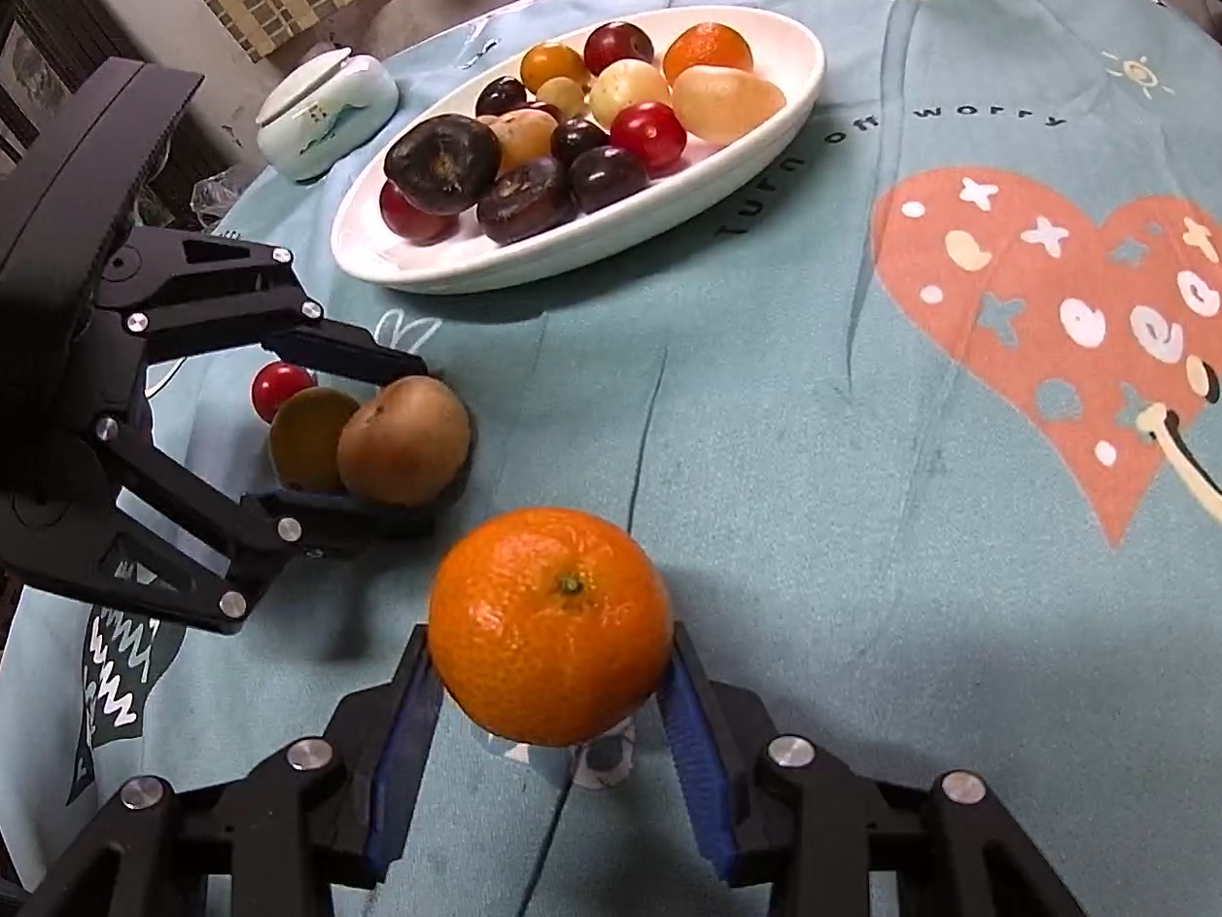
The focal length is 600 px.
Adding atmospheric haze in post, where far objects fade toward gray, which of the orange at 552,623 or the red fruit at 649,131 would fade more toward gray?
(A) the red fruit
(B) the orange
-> A
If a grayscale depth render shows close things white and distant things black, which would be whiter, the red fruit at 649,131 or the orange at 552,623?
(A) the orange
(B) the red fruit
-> A
